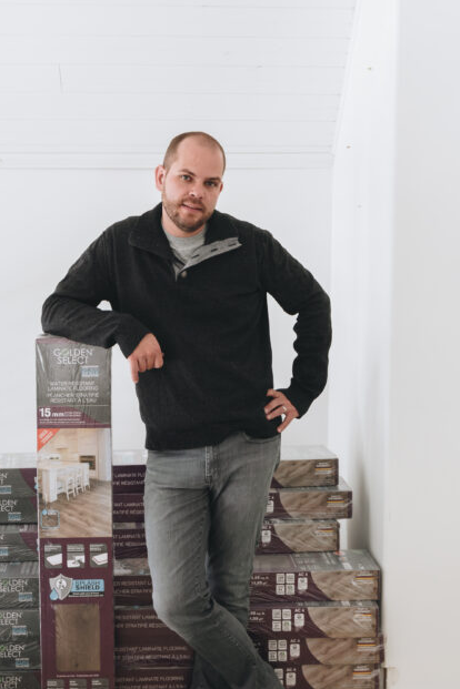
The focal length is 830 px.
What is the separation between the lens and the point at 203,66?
2.62m

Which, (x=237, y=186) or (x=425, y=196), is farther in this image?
(x=237, y=186)

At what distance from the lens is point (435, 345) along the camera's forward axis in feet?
7.31

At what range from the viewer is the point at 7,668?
7.15ft

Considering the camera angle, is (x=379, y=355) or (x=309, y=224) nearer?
(x=379, y=355)

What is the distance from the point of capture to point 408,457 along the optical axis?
2.26m

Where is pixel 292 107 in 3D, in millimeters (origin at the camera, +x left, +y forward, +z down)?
(-211, 2773, -801)

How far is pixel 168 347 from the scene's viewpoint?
2.02 meters

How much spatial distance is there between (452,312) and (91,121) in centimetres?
136

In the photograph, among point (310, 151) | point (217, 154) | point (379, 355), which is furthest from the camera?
point (310, 151)

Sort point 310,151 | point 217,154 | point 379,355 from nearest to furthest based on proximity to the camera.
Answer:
point 217,154 → point 379,355 → point 310,151

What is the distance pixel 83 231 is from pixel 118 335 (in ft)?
3.72

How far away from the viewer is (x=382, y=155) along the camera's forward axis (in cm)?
226

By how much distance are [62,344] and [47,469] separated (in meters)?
0.31

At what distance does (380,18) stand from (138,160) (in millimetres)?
1010

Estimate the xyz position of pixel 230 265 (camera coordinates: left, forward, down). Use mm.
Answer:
(-1, 2026, -193)

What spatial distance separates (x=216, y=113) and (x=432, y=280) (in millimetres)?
1009

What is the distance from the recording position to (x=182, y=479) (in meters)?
2.03

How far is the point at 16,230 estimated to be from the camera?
2.94m

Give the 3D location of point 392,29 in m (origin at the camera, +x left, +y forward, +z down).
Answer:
(-0.42, 2.14, -0.82)

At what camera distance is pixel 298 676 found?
2249 mm

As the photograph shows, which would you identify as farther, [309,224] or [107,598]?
[309,224]

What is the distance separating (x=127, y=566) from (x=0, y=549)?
35 centimetres
